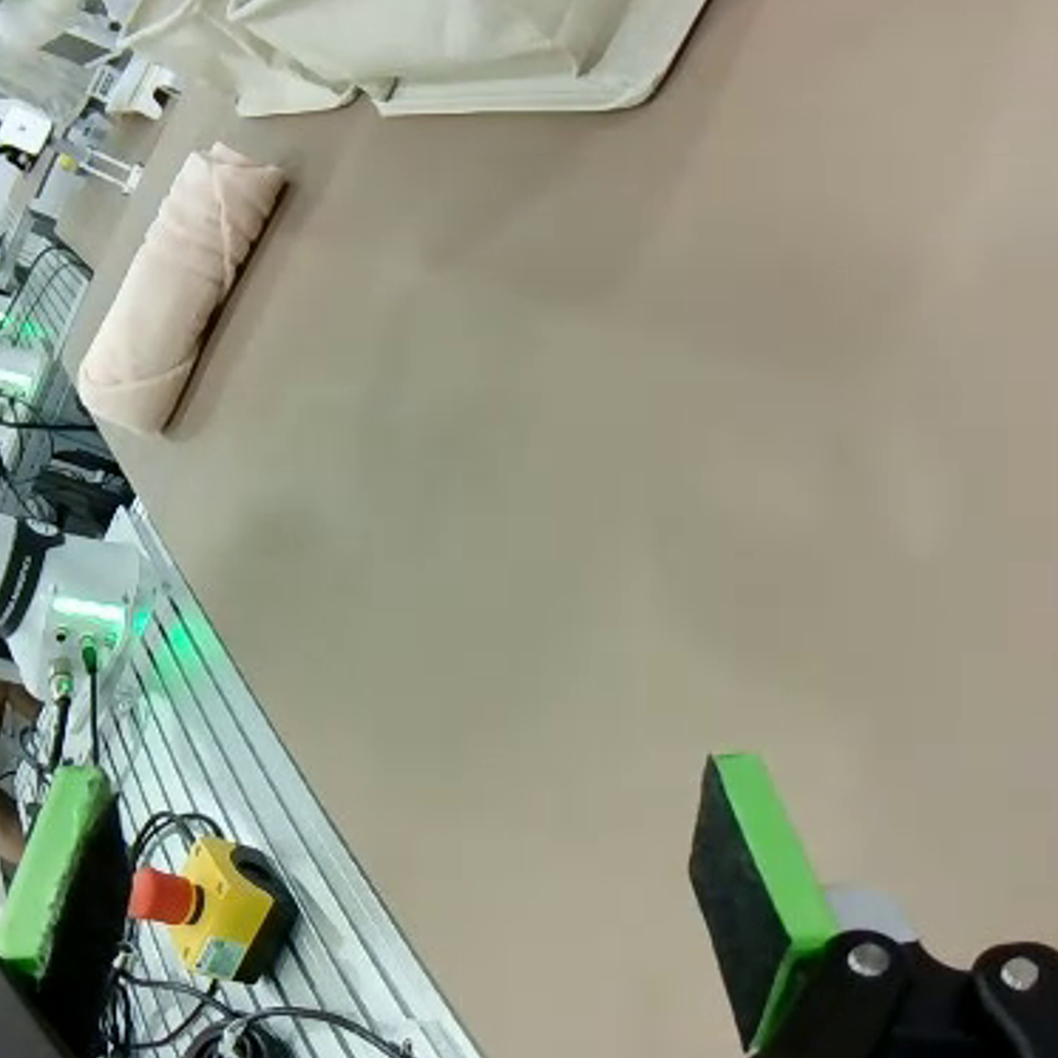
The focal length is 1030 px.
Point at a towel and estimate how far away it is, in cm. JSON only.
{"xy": [137, 367], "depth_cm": 71.0}
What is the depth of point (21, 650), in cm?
105.4
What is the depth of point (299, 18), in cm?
47.2
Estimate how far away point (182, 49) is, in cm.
73.3
